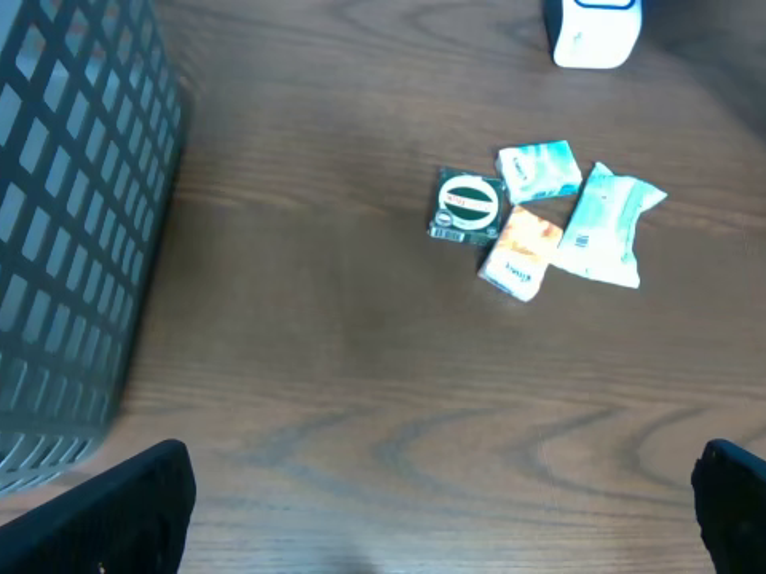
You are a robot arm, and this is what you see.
What's the remaining forward stroke to the teal packet located at (540, 169) (m)?
0.424 m
How much lateral travel brings the tool tip in line with the teal packet located at (540, 169) (m)?
right: 0.095 m
